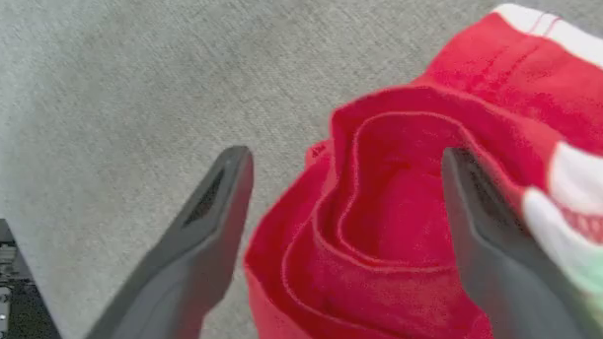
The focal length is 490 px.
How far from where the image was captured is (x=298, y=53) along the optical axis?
0.185 m

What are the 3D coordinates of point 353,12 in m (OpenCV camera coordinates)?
(0.020, -0.061, 0.182)

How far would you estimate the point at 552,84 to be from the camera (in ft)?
0.353

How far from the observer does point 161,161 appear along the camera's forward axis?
0.641 feet

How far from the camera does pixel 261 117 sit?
0.606ft

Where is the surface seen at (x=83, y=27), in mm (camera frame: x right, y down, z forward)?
(-98, -64, 221)

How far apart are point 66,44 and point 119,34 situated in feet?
0.089

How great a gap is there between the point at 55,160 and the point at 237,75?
8.4 centimetres

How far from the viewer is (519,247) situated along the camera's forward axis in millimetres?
76

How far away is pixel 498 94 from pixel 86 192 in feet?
0.532

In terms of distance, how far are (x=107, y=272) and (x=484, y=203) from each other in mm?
152

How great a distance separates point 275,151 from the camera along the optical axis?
0.180 meters

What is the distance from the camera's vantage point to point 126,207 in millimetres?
196

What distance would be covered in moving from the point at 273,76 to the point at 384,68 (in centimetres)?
4.3

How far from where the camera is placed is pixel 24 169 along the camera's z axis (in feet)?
0.702

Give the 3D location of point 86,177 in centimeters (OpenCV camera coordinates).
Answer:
(-8.5, 0.3, 20.4)

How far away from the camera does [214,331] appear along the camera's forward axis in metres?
0.176
